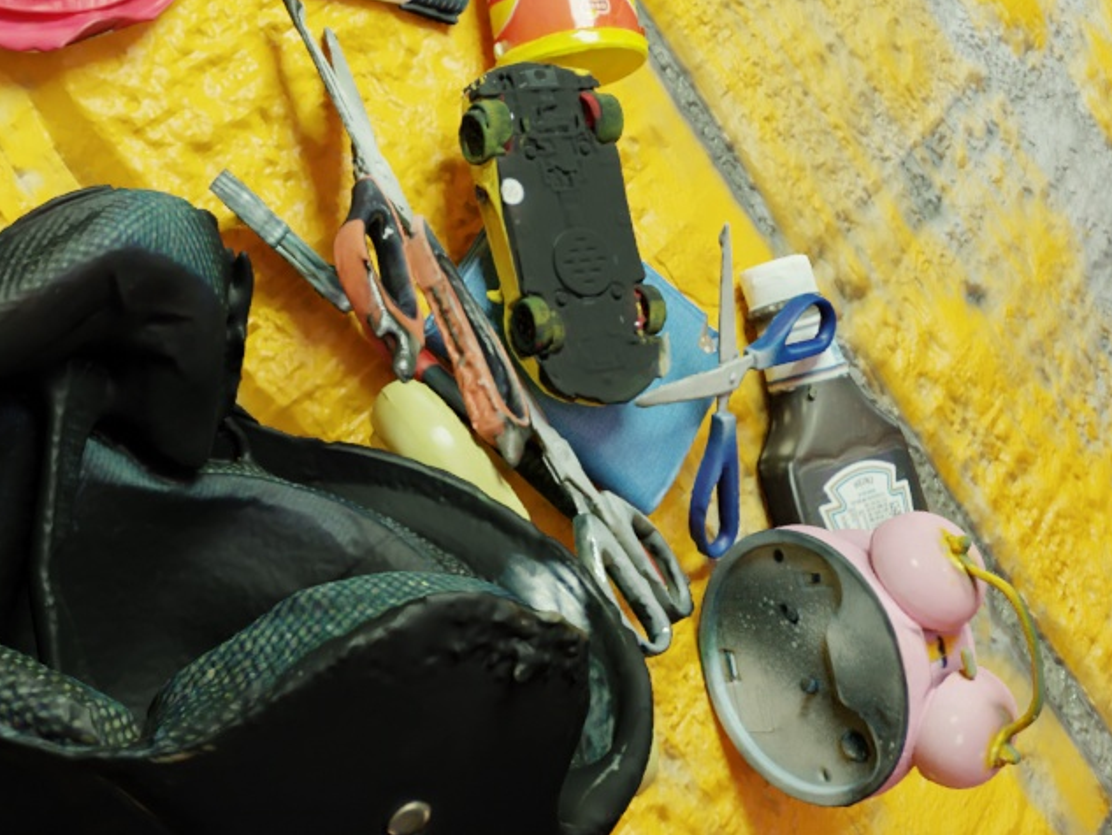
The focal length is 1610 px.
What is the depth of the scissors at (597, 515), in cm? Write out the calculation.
Opposite edges: (449, 280), (690, 603)
Real size across the line of sight: about 16.4 cm
Apparent size = sqrt((690 - 449)^2 + (603 - 280)^2) = 403 px
Distance from the camera = focal length * real size / apparent size = 1610 * 16.4 / 403 = 65.5 cm
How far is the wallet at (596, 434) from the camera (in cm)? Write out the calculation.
Opposite edges: (478, 236), (664, 497)
Real size across the line of sight: about 14.3 cm
Apparent size = sqrt((664 - 478)^2 + (497 - 236)^2) = 320 px
Distance from the camera = focal length * real size / apparent size = 1610 * 14.3 / 320 = 71.9 cm
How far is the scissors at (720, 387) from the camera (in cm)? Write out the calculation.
Opposite edges: (813, 286), (690, 535)
Real size across the line of sight: about 12.4 cm
Apparent size = sqrt((813 - 690)^2 + (535 - 286)^2) = 278 px
Distance from the camera = focal length * real size / apparent size = 1610 * 12.4 / 278 = 71.8 cm
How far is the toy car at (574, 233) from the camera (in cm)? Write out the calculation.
Opposite edges: (526, 61), (602, 405)
Real size across the line of sight: about 15.0 cm
Apparent size = sqrt((602 - 526)^2 + (405 - 61)^2) = 352 px
Distance from the camera = focal length * real size / apparent size = 1610 * 15.0 / 352 = 68.6 cm
